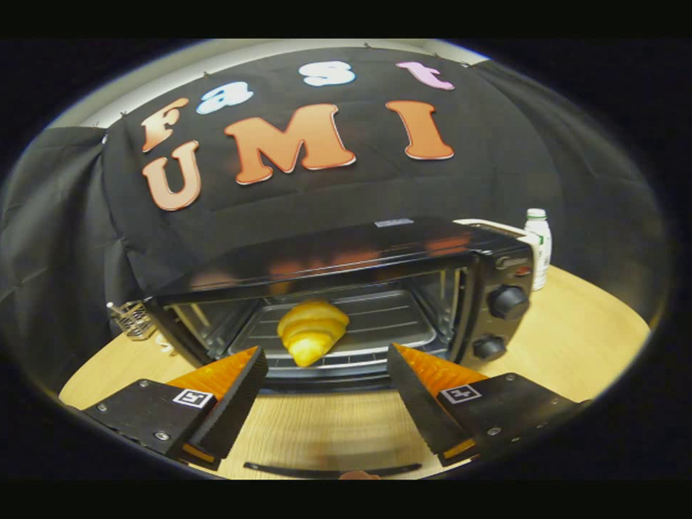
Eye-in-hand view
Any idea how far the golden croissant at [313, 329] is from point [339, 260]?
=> about 3.9 inches
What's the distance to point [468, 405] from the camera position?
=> about 2.5 inches
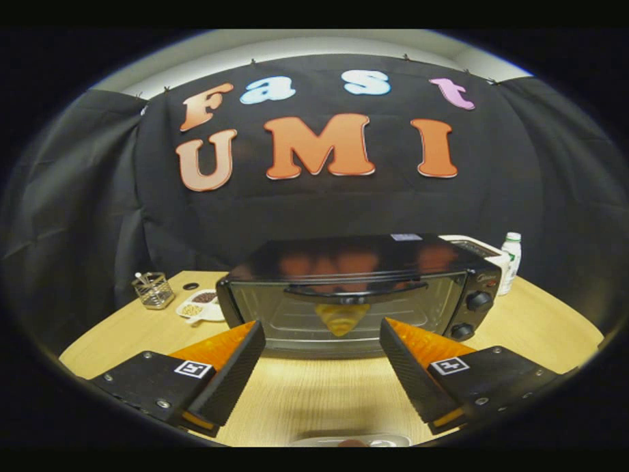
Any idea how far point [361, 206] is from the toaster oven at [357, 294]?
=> about 23.3 inches
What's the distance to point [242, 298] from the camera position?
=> about 10.0 inches
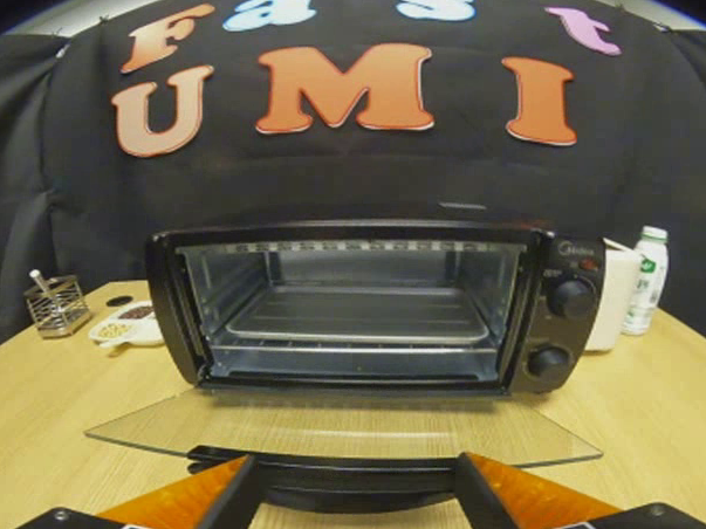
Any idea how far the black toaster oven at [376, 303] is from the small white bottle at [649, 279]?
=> about 15.1 inches
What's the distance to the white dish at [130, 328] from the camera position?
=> about 19.7 inches
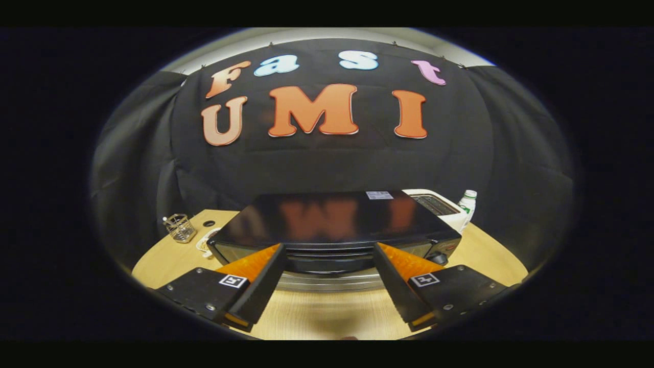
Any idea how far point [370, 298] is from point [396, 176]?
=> about 23.3 inches
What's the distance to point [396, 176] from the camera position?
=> about 27.9 inches
